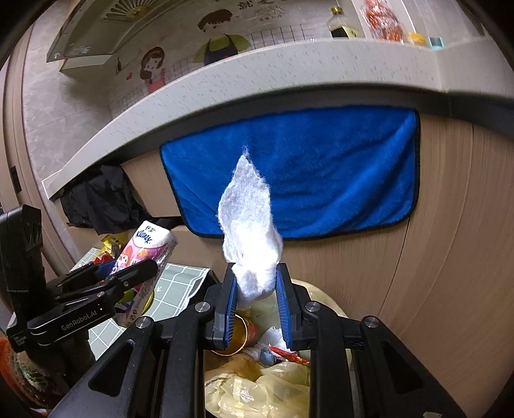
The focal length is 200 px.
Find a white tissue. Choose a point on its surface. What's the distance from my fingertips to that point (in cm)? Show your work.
Where the fingertips would meet: at (257, 272), depth ≈ 12.9 cm
White tissue: at (252, 243), depth ≈ 11.1 cm
Ahead = object depth - fingertip depth = 11.1 - 12.9 = -1.8 cm
Right of the fingertips ≈ -0.3 cm
Down from the fingertips ≈ -2.2 cm
Straight-line distance = √(ahead² + right² + down²) = √((-1.8)² + (-0.3)² + (-2.2)²) = 2.9 cm
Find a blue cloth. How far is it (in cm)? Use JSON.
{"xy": [340, 170], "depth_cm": 21.5}
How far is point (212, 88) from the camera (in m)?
0.191
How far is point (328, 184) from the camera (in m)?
0.227
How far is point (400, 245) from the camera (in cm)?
24.3
